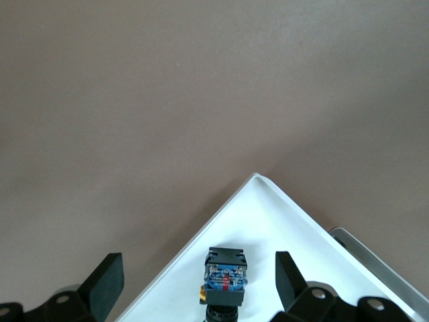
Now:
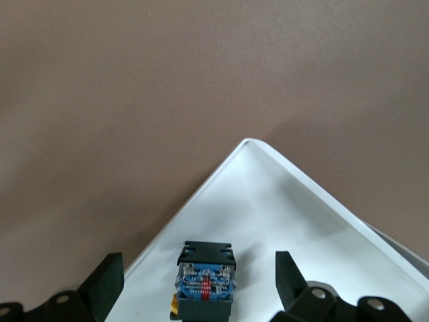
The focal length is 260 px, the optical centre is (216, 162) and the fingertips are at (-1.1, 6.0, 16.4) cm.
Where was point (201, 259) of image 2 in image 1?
[222, 261]
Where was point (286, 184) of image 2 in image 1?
[284, 207]
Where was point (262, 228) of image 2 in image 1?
[267, 238]
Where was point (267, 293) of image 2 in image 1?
[269, 286]
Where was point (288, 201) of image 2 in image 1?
[286, 219]
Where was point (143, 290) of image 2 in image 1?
[177, 283]
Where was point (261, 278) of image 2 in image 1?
[265, 274]
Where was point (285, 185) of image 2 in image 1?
[284, 207]
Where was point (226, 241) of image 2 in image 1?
[240, 248]
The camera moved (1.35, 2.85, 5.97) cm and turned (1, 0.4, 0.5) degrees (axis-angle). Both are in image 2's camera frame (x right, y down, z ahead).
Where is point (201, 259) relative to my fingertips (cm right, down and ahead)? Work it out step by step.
Same point in image 1: (222, 261)
Lens distortion: small
Without the rotation = (222, 261) rotated by (-1, -0.4, -0.5) degrees = (221, 266)
Shift in x = 221 − 201 = 20 px
Pixels from centre = 221 − 216 = 5 px
Depth = (focal length × move right − pixels from centre × move ahead) ÷ shift = (260 × 1.35 − 5 × 5.97) ÷ 20 = (351 − 29.85) ÷ 20 = 321.15 ÷ 20 = 16.1 cm
Right of the camera = (x − centre x) × depth ÷ focal length = (201 − 216) × 16.1 ÷ 260 = -0.9 cm
Down from the camera = (y − centre y) × depth ÷ focal length = (259 − 162) × 16.1 ÷ 260 = 6.0 cm
From the fingertips = (right, down, depth) − fingertips = (-0.9, 6.0, 16.1) − (-1.1, 6.0, 16.4) = (0.2, 0.0, -0.3) cm
If I closed now, would that point be between the fingertips? yes
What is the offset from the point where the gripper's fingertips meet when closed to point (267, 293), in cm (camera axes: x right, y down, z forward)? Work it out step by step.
Same point in image 1: (269, 286)
Lens distortion: small
Without the rotation = (269, 286) rotated by (-1, -0.4, -0.5) degrees = (269, 291)
Shift in x = 269 − 267 = 2 px, too small to triangulate
Estimated depth ≈ 19.5 cm
Right of the camera = (x − centre x) × depth ÷ focal length = (267 − 216) × 19.5 ÷ 260 = 3.8 cm
Down from the camera = (y − centre y) × depth ÷ focal length = (293 − 162) × 19.5 ÷ 260 = 9.8 cm
From the fingertips = (right, down, depth) − fingertips = (3.8, 9.8, 19.5) − (-1.1, 6.0, 16.4) = (4.9, 3.8, 3.1) cm
If I closed now, would that point be between the fingertips? no
